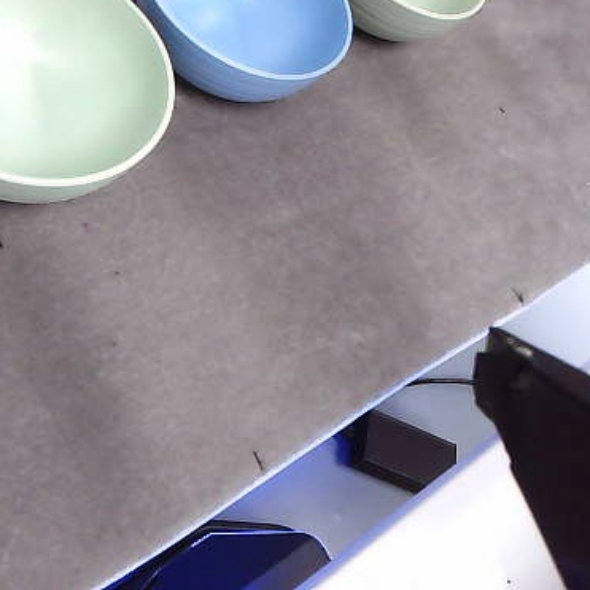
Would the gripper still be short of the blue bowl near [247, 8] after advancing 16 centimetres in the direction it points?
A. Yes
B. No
A. Yes
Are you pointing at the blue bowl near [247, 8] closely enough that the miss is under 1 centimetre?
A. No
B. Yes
A. No
